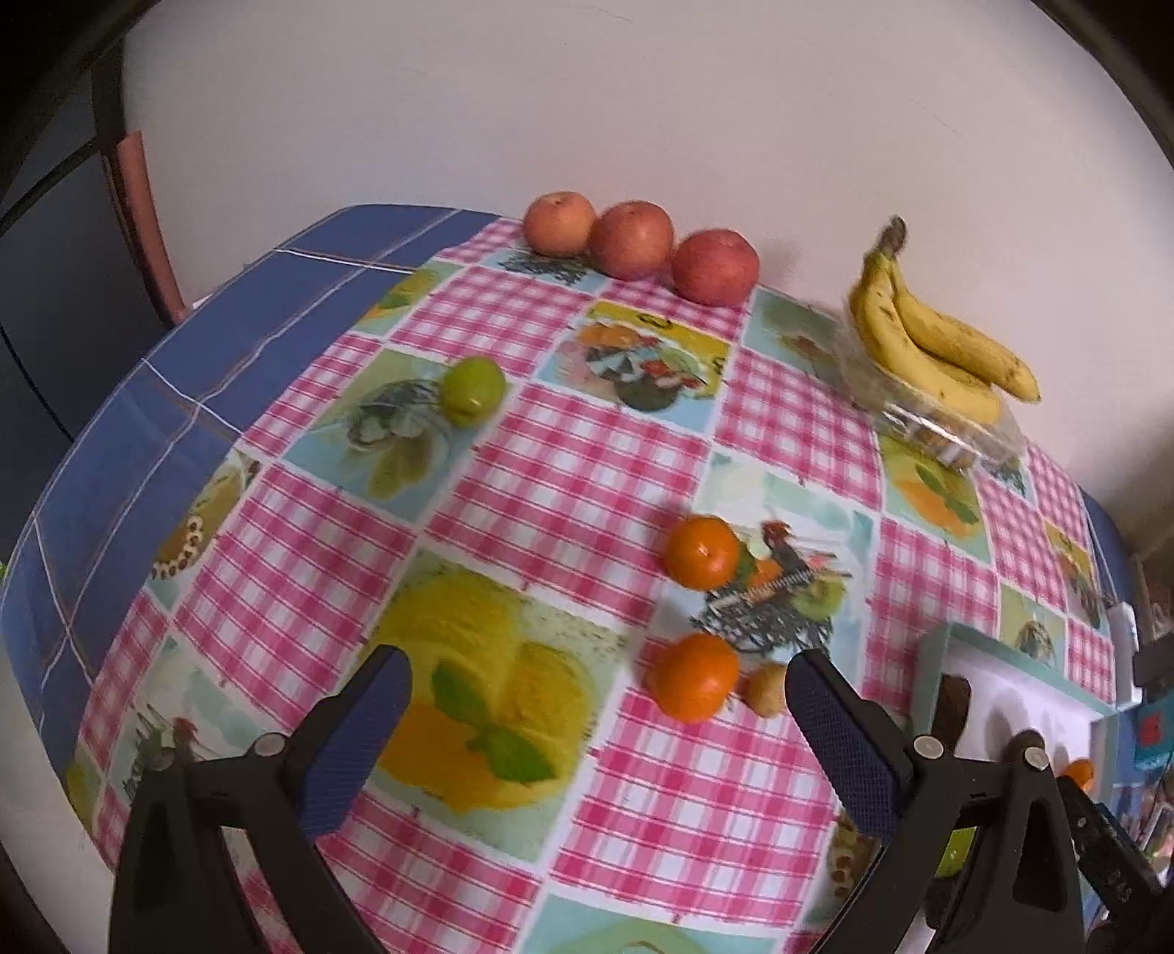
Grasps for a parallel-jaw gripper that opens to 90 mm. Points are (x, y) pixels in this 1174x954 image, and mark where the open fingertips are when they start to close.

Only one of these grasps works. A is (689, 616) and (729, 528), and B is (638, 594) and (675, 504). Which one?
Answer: A

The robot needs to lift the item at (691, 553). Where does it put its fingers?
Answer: [[648, 531], [742, 596]]

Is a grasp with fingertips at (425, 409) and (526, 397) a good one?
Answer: Yes

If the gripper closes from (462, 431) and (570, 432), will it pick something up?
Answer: No

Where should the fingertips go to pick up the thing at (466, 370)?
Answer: [[426, 415], [524, 398]]

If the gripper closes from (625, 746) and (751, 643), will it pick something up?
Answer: Yes

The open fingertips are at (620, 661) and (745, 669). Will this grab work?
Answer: Yes

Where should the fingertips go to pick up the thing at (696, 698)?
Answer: [[652, 632], [718, 737]]

